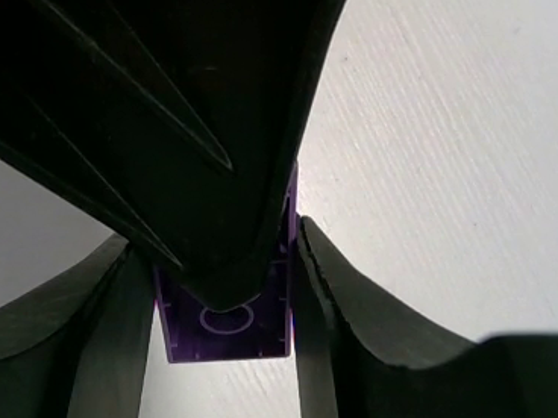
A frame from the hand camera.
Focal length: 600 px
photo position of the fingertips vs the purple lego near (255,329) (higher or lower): higher
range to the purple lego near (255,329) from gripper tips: 2.8cm
